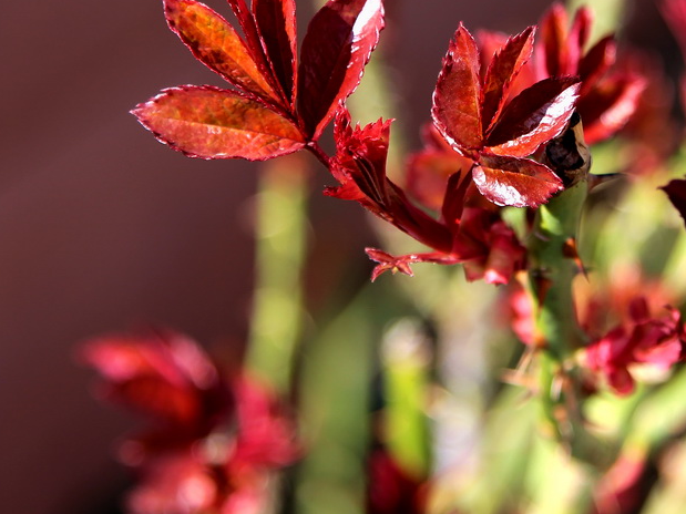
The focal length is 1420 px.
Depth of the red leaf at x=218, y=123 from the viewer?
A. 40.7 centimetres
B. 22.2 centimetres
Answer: B. 22.2 centimetres
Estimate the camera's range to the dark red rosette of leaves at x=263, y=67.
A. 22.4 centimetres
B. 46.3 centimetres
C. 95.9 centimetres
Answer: A. 22.4 centimetres
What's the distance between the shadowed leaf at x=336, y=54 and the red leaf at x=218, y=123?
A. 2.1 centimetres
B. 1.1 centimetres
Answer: A. 2.1 centimetres
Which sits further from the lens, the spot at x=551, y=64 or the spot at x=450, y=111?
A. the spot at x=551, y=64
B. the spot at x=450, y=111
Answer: A. the spot at x=551, y=64
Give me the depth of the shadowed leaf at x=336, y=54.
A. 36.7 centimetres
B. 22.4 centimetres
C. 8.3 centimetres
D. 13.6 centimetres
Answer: B. 22.4 centimetres
